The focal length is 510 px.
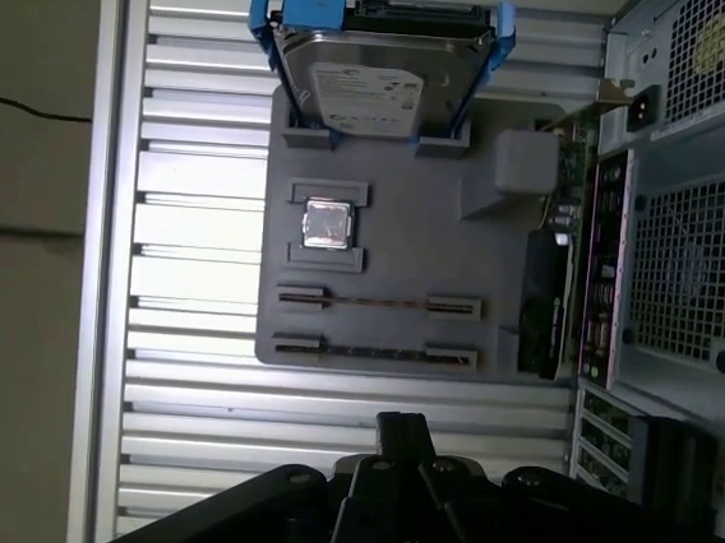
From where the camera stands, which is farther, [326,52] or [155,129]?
[155,129]

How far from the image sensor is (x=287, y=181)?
14.29 inches

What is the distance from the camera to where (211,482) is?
1.241 feet

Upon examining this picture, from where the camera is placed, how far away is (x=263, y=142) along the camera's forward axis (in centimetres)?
37.5

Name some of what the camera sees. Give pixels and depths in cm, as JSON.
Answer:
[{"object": "tray", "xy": [391, 237], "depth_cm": 36.9}, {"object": "ram", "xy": [377, 302], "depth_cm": 36.8}]

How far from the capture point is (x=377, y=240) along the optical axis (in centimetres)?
36.9

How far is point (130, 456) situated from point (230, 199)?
0.684 ft

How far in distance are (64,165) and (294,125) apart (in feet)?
3.486

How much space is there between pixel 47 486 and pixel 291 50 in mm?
1361

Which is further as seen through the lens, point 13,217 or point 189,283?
point 13,217

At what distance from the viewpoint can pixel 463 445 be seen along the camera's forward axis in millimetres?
375

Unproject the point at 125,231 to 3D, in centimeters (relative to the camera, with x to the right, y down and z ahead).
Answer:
(-17.6, -3.0, 37.5)

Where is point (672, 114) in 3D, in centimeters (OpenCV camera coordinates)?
(18.9, -9.6, 30.4)

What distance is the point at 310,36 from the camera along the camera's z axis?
0.227 metres

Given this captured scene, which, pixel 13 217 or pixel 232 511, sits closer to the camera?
pixel 232 511

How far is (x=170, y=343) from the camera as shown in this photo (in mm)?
377

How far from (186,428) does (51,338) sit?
100.9 cm

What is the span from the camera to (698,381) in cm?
24.1
